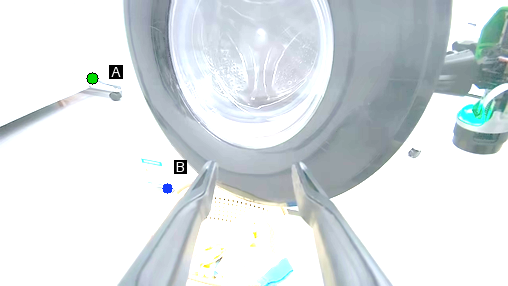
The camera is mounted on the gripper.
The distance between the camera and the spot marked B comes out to 65.9 cm.
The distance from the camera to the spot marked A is 111.9 cm.
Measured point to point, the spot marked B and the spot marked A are 96.3 cm apart.
